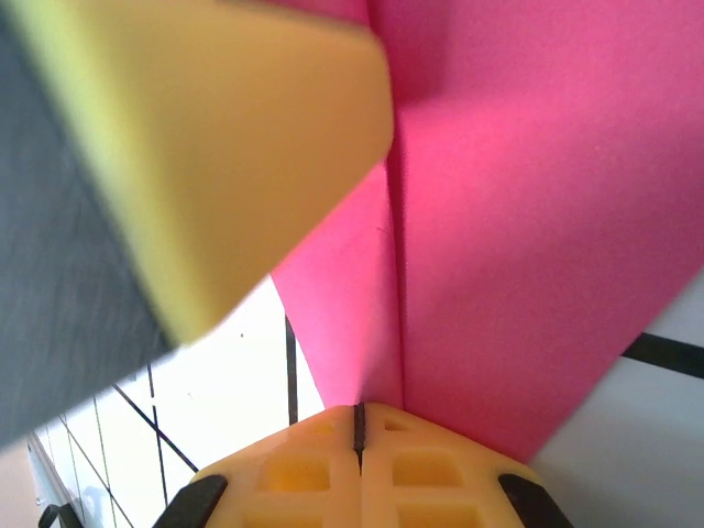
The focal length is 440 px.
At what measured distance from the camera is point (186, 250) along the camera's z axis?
0.042 m

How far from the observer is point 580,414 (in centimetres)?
6.3

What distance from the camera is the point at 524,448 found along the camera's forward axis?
0.070 meters

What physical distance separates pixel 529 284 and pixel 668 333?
1.8 cm

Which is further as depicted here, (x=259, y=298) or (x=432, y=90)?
(x=259, y=298)

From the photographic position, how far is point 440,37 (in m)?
0.063

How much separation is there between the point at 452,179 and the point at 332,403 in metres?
0.059

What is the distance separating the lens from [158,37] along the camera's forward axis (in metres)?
0.034

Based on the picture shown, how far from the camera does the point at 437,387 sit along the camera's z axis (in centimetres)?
8.0

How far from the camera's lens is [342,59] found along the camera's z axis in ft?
0.162

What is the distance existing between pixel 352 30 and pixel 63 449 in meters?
0.470

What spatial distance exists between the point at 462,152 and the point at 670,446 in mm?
49

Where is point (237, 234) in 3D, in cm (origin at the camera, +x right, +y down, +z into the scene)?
(-1.2, -0.4, 4.5)

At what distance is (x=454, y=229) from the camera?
70 millimetres

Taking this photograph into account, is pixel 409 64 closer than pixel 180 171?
No

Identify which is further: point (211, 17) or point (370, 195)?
point (370, 195)

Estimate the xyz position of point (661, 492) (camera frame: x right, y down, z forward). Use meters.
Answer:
(0.041, 0.030, 0.058)

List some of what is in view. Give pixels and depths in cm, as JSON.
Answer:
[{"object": "paper", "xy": [528, 220], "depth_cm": 6.2}]
